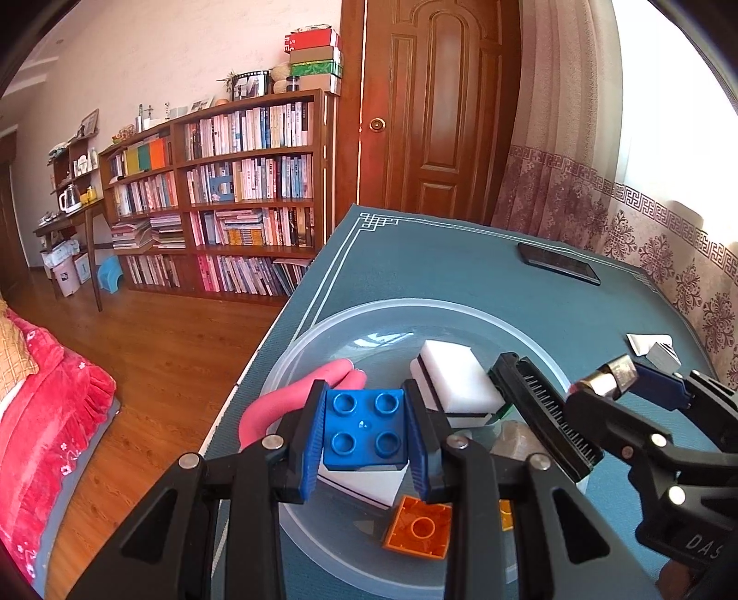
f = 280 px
Q: Estimate how far from the lens the spot at 387,517 is. (Unit: metres)
A: The scene depth at the spot at 387,517 is 0.132 m.
Q: So which is further, the spot at 300,363 or the spot at 481,252?
A: In terms of distance to the camera, between the spot at 300,363 and the spot at 481,252 the larger belongs to the spot at 481,252.
Q: the depth at the spot at 199,106? (Unit: metres)
A: The distance from the camera to the spot at 199,106 is 1.035 m.
Q: What's the 3D distance the spot at 199,106 to the spot at 146,218? (Unit: metres)
A: distance from the spot at 199,106 to the spot at 146,218 is roughly 0.764 m
